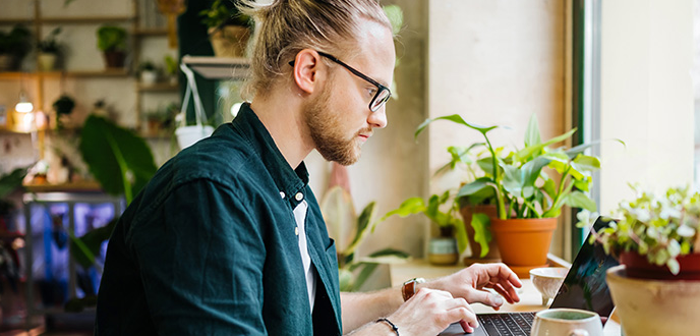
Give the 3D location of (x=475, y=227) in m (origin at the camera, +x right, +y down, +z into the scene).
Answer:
(0.38, 0.18, 1.88)

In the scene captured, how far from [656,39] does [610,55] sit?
0.95 ft

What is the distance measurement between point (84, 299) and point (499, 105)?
1.96 meters

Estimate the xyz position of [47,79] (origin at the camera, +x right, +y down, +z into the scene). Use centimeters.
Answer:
(-296, -86, 608)

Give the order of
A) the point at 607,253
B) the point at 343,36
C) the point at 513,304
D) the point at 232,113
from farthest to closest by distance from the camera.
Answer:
1. the point at 232,113
2. the point at 513,304
3. the point at 343,36
4. the point at 607,253

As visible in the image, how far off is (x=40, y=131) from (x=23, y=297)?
5.47ft

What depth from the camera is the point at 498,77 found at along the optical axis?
7.22ft

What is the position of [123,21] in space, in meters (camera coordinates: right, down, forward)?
(-2.20, -1.42, 6.01)

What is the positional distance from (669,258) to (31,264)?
15.5 ft

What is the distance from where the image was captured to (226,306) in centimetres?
87

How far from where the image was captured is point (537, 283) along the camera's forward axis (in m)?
1.34

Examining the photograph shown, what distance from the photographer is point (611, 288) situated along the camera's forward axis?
76cm

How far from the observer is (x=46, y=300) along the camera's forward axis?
4.83m

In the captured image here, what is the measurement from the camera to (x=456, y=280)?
51.6 inches

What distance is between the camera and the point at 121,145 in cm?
265

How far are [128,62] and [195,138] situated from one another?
4.30 metres

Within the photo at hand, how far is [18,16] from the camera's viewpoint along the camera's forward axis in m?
6.09

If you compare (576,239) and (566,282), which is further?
(576,239)

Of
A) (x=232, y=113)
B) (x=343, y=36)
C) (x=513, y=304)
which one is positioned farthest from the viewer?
(x=232, y=113)

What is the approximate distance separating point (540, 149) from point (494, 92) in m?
0.43

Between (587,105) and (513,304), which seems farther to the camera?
(587,105)

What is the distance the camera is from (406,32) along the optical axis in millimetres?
2549
